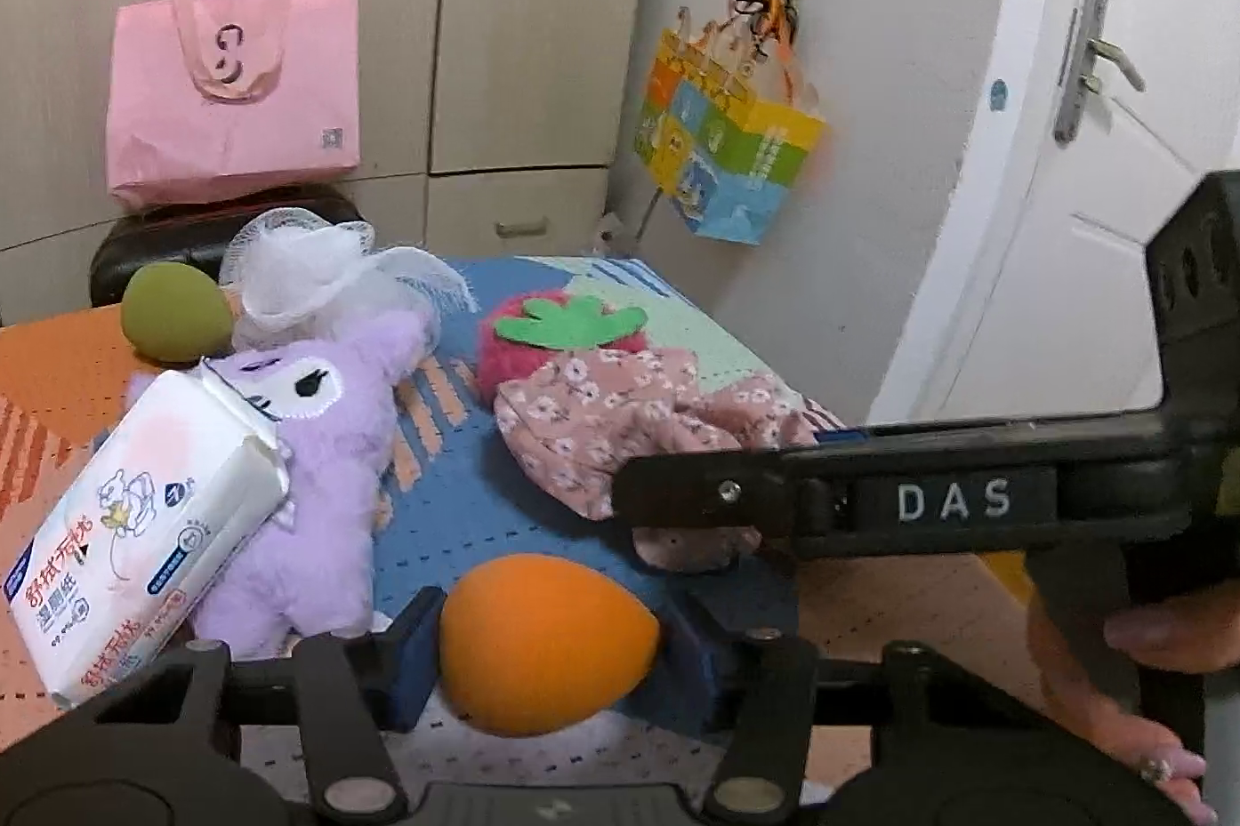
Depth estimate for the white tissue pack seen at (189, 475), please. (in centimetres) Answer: 12.8
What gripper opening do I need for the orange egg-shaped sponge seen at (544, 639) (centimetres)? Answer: 4.3
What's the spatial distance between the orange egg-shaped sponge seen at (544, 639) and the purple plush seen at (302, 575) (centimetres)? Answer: 6.2
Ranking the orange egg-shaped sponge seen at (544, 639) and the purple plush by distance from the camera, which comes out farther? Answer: purple plush
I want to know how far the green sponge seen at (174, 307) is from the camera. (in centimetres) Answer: 22.7
